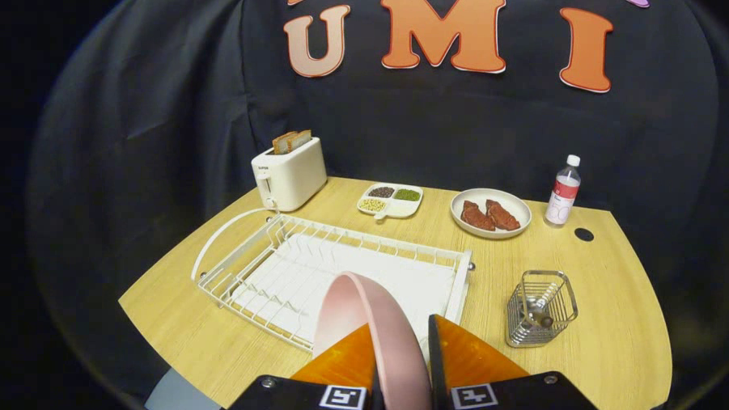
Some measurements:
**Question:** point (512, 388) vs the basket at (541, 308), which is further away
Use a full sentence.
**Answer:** Of point (512, 388) and the basket at (541, 308), the one with the larger depth is the basket at (541, 308).

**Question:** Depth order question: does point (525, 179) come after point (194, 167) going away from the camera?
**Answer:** no

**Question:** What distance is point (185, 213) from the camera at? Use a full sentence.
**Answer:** From the viewpoint of this photo, point (185, 213) is 88.2 cm away.

